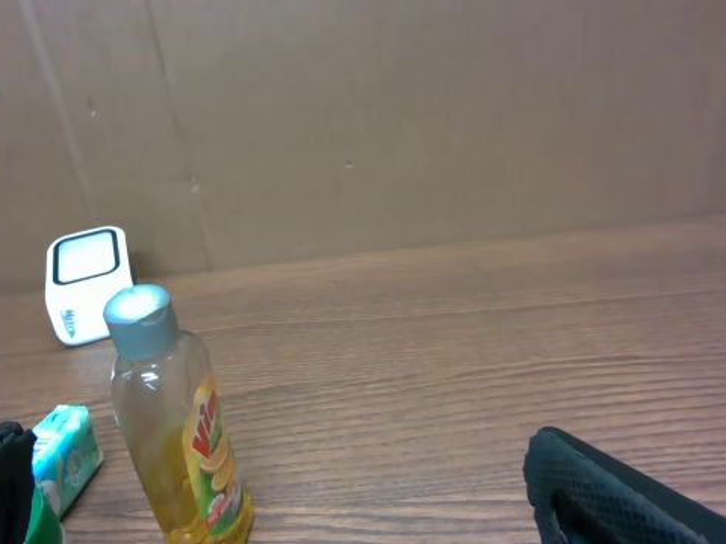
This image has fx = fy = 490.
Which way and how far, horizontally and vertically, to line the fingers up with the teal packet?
left: 150mm and down: 176mm
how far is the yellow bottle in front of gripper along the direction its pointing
113mm
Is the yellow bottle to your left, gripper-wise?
yep
